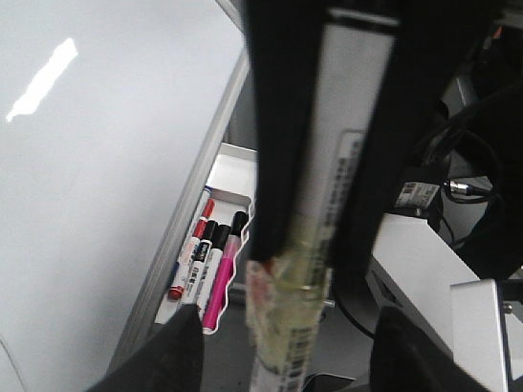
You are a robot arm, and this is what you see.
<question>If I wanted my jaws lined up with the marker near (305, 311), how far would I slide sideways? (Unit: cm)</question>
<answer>0.4cm to the right</answer>
